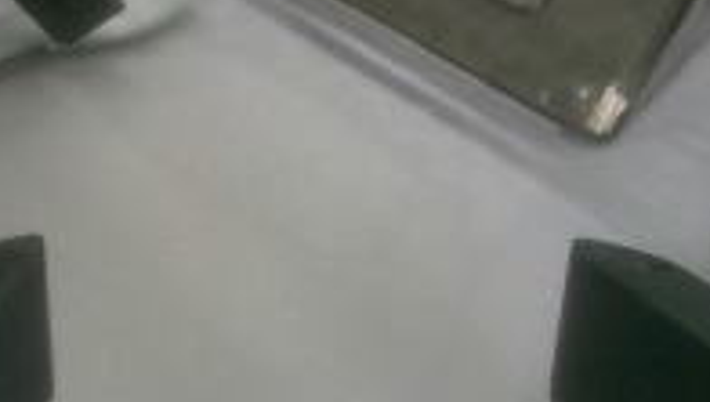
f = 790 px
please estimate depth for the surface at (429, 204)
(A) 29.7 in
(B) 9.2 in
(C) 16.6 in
B
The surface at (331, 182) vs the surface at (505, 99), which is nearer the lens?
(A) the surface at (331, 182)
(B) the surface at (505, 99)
A
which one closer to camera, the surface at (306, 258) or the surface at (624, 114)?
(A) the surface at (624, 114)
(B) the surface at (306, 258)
B
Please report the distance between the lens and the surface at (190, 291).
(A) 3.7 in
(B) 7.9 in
B
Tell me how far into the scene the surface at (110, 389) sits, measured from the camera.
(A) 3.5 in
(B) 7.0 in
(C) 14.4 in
B
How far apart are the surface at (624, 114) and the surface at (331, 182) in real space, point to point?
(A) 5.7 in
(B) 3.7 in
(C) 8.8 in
B
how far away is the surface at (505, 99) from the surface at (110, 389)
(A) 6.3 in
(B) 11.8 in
A
